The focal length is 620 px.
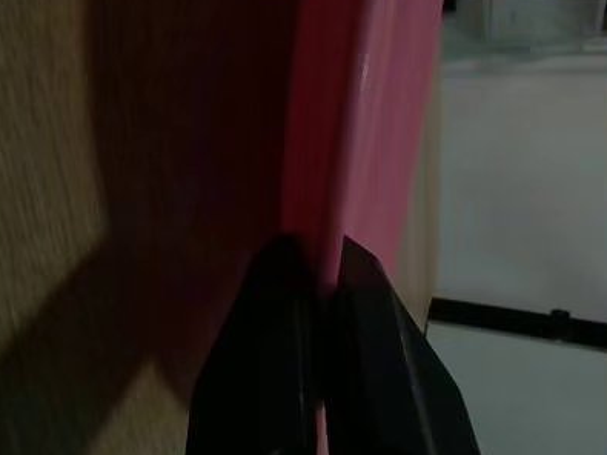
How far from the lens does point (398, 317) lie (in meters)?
0.080

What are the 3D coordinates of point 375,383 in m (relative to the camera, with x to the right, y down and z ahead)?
(0.007, 0.016, 0.069)

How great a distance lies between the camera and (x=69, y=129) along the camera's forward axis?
0.076 m

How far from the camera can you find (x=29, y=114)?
0.226ft

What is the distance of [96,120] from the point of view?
81 millimetres

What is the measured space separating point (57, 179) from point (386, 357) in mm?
46

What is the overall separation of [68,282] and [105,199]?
0.014 meters

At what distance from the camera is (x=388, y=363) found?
7.0cm

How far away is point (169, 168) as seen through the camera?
9.1 centimetres

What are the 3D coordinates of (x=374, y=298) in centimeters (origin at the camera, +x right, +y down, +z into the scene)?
(0.9, 0.9, 8.0)

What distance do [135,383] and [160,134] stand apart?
0.044m

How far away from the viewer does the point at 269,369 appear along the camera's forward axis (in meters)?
0.074

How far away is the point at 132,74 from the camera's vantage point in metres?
0.087

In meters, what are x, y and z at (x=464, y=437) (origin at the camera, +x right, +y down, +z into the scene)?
(0.018, 0.023, 0.074)

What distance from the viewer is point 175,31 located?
3.68 inches
